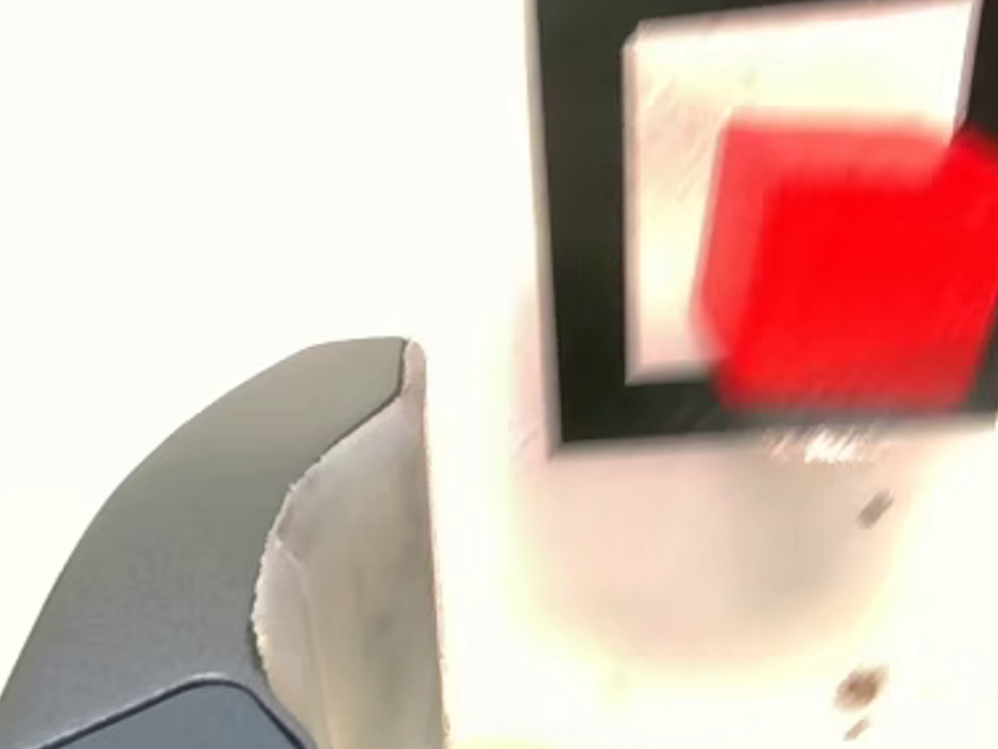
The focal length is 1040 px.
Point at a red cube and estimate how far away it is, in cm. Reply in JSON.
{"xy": [861, 247], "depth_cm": 16.6}
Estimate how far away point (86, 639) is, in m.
0.078
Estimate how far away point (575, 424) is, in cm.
23.1
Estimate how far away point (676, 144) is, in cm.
19.9
